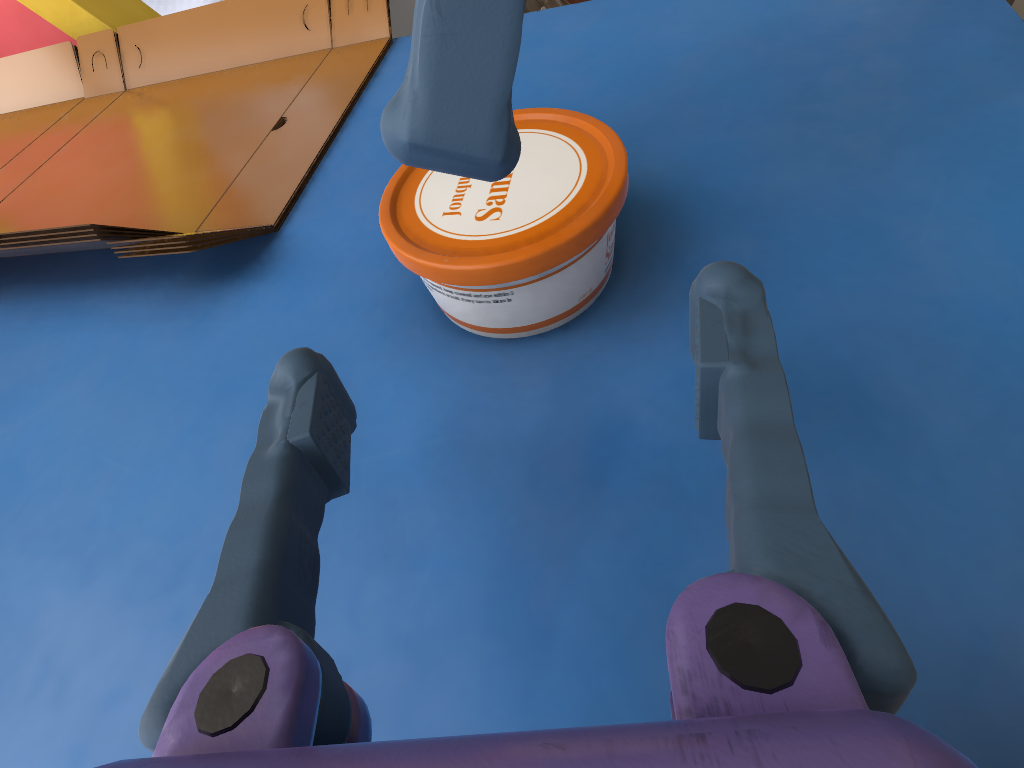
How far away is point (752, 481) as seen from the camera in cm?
7.0

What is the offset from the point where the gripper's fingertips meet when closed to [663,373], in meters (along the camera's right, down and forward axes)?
(0.057, 0.007, 0.036)

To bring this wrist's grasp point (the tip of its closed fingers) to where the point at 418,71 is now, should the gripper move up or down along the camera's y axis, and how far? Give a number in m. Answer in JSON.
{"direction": "up", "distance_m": 0.051}

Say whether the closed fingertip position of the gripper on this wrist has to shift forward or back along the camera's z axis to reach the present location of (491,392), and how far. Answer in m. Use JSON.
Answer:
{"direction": "forward", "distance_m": 0.048}

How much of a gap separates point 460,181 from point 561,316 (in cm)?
6.7

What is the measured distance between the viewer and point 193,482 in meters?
0.191

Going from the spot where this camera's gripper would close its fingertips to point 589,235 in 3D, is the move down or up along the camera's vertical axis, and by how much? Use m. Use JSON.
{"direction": "up", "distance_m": 0.039}

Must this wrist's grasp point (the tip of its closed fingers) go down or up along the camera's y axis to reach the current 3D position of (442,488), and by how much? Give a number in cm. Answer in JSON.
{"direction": "down", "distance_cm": 4.8}

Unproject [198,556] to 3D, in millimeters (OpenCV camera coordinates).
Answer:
(-116, 64, 172)

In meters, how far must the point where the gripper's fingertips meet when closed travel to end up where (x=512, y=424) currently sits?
0.046

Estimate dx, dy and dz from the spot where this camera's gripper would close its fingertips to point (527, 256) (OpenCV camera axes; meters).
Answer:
(0.006, -0.031, 0.015)

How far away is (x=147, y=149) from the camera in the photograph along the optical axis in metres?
0.385

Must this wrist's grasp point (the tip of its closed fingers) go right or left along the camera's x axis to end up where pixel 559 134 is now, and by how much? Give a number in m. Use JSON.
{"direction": "right", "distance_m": 0.021}

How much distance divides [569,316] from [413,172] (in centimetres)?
9.0

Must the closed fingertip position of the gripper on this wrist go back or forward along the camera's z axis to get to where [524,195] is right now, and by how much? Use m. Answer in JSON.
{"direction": "forward", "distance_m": 0.035}

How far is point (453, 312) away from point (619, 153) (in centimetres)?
8.7

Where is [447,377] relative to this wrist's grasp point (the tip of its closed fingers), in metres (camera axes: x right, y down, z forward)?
(-0.025, 0.008, 0.057)

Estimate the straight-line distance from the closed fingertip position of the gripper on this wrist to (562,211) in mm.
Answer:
59

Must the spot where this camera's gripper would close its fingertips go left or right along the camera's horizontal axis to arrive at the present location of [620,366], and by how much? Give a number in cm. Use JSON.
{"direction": "right", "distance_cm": 4.3}

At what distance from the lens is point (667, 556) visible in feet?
0.452
